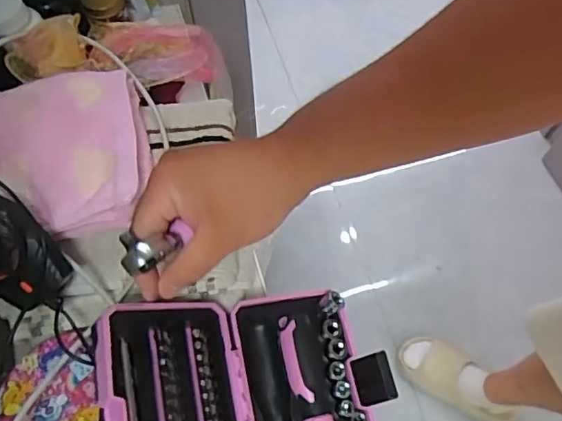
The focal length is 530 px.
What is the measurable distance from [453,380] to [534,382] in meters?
0.227

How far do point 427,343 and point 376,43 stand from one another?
867 millimetres

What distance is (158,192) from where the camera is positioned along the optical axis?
1.011 feet

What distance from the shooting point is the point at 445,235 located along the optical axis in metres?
1.272

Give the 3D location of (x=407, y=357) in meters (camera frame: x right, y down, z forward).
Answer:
(0.269, 0.312, 1.106)

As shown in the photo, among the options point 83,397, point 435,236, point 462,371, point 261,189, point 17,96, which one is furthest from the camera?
point 435,236

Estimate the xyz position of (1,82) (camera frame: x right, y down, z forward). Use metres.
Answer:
(-0.214, -0.099, 0.422)

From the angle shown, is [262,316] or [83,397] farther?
[262,316]

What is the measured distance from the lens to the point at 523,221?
1.234m

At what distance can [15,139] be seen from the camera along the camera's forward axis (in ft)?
1.296

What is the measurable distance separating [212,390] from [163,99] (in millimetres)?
242

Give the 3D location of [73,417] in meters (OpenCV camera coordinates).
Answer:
(-0.134, 0.135, 0.357)

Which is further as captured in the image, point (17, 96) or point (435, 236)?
point (435, 236)

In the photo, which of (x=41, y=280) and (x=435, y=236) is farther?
(x=435, y=236)

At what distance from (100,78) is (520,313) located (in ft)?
3.392

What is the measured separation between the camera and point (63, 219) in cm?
38.2

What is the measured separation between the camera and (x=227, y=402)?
370mm

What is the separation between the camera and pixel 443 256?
1.272 m

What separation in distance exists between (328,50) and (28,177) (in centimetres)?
123.9

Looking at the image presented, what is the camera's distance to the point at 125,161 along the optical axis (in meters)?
0.386

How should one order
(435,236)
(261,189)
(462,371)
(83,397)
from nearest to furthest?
1. (261,189)
2. (83,397)
3. (462,371)
4. (435,236)

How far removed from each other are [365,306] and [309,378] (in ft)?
2.649

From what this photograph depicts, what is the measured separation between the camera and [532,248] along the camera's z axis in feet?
4.057
